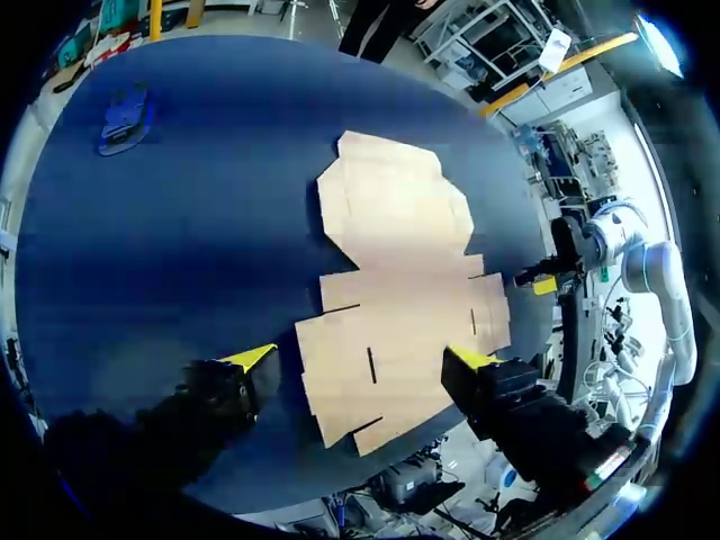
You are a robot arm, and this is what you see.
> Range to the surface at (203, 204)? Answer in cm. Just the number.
18.7
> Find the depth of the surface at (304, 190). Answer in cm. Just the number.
24.0
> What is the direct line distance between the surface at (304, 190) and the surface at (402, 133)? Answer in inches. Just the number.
8.0
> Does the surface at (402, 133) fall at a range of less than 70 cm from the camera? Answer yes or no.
Yes
